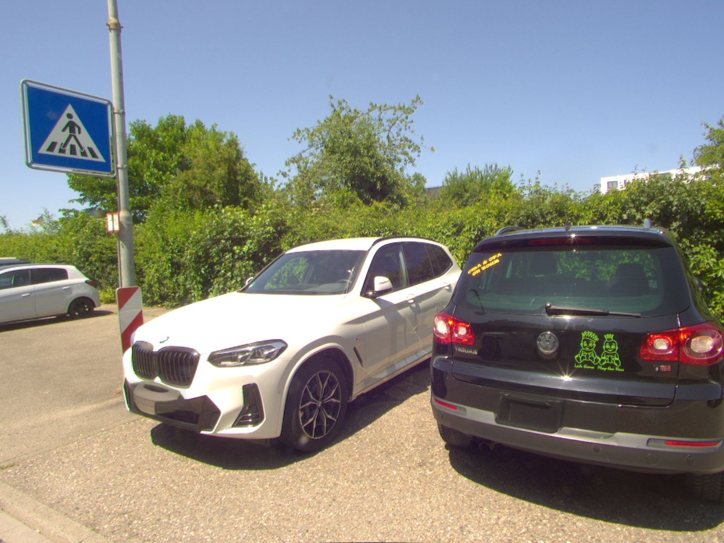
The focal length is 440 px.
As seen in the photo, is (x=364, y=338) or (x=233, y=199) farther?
(x=233, y=199)

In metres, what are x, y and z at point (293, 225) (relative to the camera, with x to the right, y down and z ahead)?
(-1.62, -1.06, 10.67)

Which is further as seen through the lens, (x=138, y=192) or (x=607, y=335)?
(x=138, y=192)

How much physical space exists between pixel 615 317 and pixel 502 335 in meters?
0.58

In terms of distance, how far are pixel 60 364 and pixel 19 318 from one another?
5109mm

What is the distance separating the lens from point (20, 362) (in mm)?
7121

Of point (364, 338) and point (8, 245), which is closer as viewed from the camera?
point (364, 338)

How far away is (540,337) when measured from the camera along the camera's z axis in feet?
7.90

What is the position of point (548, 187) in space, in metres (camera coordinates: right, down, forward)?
(3.27, -1.42, 7.74)

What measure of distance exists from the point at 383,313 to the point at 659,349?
2.44 m

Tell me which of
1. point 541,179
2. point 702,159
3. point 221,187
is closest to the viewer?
point 541,179

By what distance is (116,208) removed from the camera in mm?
24486

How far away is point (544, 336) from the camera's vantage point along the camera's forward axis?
2409 mm

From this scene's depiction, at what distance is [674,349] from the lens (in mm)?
2173

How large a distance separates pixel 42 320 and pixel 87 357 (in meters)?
6.16

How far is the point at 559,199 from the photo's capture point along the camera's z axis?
7.36m

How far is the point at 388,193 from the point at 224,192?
612cm

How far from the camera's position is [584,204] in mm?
7727

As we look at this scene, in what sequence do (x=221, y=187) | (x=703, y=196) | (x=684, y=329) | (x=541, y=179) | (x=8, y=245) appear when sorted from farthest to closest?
1. (x=8, y=245)
2. (x=221, y=187)
3. (x=541, y=179)
4. (x=703, y=196)
5. (x=684, y=329)

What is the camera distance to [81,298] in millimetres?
11756

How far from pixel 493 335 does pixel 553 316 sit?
0.34m

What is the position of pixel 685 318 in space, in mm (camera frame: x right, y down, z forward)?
(1652, 230, 2232)

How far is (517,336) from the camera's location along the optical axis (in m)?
2.46
